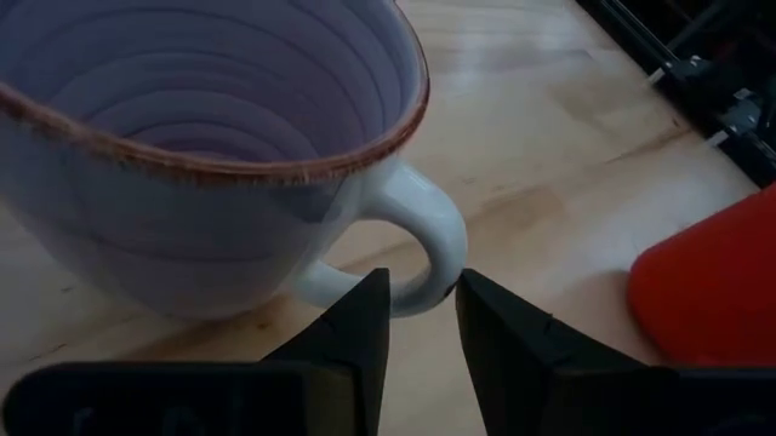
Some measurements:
If the handle @ (410,204) got shoved away from the cup @ (211,119), would it move to the right from the camera's view?
Yes
Pushing the handle @ (410,204) over toward the cup @ (211,119): left or right, camera view?
Left
